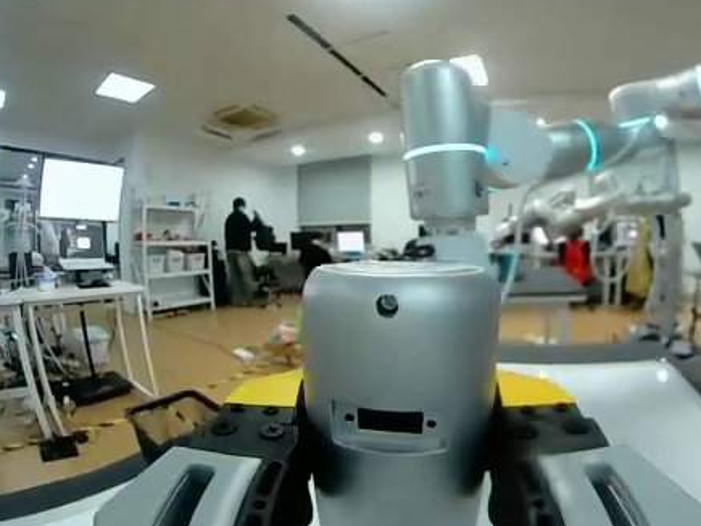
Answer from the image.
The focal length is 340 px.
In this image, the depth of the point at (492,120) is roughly 1.2ft.
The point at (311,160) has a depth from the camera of 19.5ft.
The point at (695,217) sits 10.1ft from the camera.
